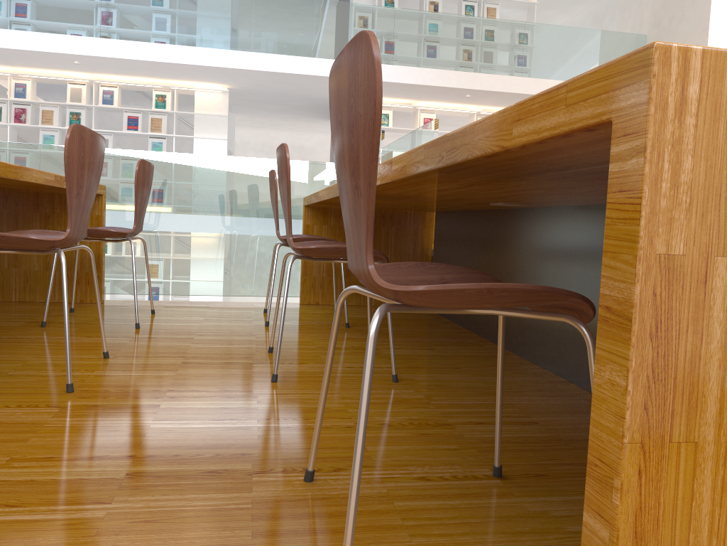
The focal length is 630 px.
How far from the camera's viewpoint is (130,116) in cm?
882

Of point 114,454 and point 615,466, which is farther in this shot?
point 114,454

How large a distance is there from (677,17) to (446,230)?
6906 millimetres

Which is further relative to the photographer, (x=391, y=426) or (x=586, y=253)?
(x=586, y=253)

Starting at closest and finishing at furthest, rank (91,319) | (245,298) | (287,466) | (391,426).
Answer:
(287,466), (391,426), (91,319), (245,298)

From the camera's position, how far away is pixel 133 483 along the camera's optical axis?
1093 mm

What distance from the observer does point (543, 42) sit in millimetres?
8631

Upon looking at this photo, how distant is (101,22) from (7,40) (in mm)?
1082

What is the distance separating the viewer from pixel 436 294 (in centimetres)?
76

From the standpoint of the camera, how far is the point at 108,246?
3346mm

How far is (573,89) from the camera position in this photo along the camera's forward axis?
0.56 m

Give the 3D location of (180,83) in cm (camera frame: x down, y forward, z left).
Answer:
(-268, 890, 258)

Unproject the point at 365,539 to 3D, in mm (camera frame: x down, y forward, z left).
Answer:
(396, 936, -4)

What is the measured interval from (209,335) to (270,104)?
8.31m

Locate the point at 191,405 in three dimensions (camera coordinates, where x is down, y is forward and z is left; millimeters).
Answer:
(328, 1561, 427)

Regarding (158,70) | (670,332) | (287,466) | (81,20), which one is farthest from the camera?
(158,70)

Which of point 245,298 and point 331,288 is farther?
point 245,298

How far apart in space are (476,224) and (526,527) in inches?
78.6

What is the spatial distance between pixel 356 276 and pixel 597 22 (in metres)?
11.1

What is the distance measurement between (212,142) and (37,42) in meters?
2.48

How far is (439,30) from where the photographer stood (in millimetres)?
8364

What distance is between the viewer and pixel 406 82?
8.24 metres

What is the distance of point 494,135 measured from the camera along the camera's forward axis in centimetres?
75
